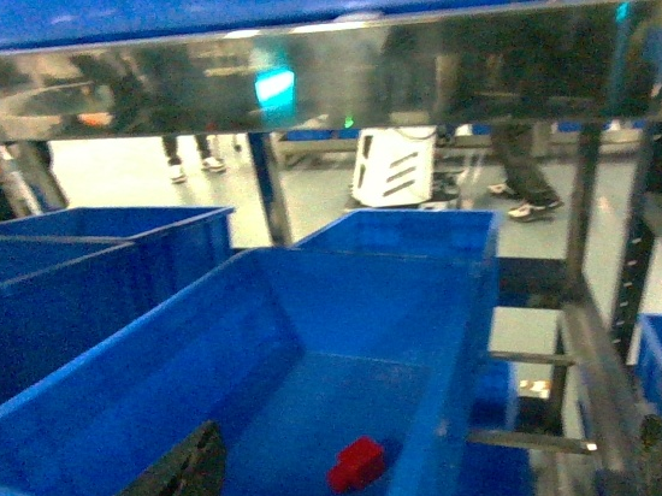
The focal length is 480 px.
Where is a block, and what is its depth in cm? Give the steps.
Location: (356, 465)
Opposite edges: (333, 491), (380, 444)
Apparent span = √((380 - 333)² + (491 - 444)²) = 66 px
Physical span ≈ 6.4 cm
Depth = focal length × physical span / apparent span = 480 × 6.4 / 66 = 46.5 cm
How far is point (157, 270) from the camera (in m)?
0.943
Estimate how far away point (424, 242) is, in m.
1.037
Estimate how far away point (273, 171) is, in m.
1.075
